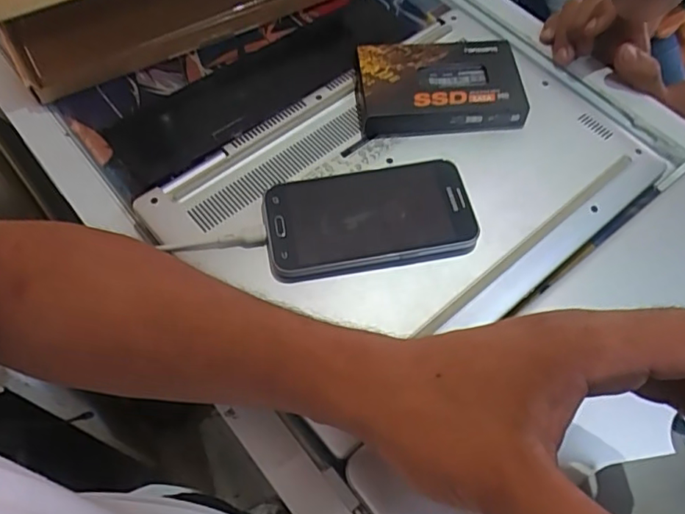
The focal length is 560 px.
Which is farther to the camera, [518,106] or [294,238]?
[518,106]

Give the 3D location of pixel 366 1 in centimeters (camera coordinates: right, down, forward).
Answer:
(2.0, -21.3, 46.6)

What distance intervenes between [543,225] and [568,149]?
6.5 centimetres

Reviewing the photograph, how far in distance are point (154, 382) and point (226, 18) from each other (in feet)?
0.97

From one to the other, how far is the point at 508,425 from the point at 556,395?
0.02m

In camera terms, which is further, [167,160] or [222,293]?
[167,160]

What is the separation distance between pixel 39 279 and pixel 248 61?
25.2 centimetres

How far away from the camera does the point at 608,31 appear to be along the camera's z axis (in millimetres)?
424

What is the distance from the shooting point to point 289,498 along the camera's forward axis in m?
0.30

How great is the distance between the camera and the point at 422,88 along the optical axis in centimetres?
38.6

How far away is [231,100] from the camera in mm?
444

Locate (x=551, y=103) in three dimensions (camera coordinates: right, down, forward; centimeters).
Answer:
(15.4, -11.3, 40.8)

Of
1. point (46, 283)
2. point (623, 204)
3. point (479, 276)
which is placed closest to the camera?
point (46, 283)

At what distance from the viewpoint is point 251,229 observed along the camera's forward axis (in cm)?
34.2

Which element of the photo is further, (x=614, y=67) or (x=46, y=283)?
(x=614, y=67)

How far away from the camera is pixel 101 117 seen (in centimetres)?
40.5

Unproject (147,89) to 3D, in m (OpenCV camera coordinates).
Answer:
(-0.148, -0.127, 0.424)

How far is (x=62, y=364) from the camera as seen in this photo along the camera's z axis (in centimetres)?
28.4

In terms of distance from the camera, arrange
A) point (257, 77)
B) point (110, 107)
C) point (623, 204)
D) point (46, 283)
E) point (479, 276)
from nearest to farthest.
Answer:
point (46, 283) → point (479, 276) → point (623, 204) → point (110, 107) → point (257, 77)

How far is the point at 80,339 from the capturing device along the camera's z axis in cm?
26.6

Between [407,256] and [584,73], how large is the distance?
254mm

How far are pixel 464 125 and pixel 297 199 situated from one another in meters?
0.13

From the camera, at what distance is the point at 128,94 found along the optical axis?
42.2 cm
